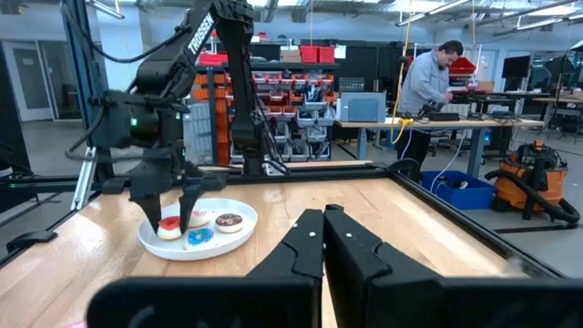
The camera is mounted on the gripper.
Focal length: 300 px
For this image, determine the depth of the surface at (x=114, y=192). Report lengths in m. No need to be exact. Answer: 0.45 m or so.
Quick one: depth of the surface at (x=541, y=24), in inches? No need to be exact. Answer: 181 in from the camera.
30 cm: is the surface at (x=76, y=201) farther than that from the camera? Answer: Yes
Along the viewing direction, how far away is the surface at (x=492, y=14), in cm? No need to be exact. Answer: Looks like 471 cm.
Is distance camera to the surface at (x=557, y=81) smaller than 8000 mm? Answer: Yes
